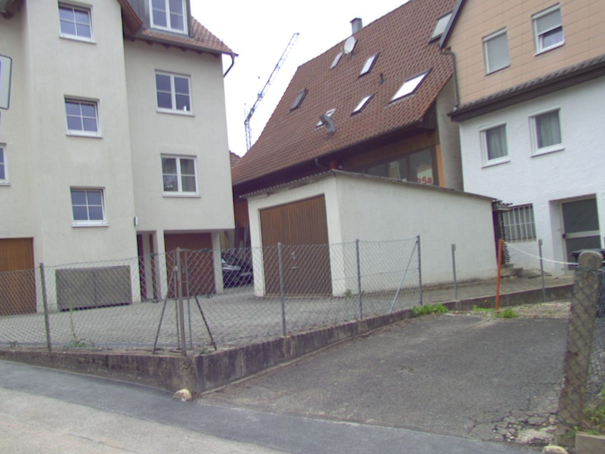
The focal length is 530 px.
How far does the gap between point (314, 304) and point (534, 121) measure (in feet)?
32.4

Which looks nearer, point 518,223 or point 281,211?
point 281,211

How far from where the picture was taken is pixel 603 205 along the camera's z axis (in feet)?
47.8

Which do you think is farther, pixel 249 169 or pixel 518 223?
pixel 249 169

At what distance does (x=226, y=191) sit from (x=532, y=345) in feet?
46.8

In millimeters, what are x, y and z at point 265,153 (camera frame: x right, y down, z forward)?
(-1854, -3524, 26464)

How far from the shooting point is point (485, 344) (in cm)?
601

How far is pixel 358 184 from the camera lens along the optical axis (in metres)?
11.4

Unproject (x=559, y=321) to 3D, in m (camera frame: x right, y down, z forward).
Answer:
(3.05, 1.12, 6.94)

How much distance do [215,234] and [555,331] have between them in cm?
1456

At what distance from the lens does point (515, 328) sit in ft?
22.0

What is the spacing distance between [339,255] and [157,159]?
868 cm

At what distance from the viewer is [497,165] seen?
55.0 ft

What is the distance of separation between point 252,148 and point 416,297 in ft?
70.1

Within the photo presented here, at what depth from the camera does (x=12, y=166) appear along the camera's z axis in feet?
46.4

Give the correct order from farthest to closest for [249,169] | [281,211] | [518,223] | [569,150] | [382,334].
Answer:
[249,169] → [518,223] → [569,150] → [281,211] → [382,334]

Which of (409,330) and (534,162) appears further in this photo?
(534,162)

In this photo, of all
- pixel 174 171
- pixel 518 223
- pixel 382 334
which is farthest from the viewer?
pixel 174 171

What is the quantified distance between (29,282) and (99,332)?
25.1ft

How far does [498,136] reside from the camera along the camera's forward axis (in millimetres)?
17129

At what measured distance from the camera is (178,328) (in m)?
7.46

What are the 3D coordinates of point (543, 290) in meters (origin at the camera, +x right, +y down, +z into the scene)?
(4.40, 1.17, 10.66)

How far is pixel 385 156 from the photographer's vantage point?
20095 mm
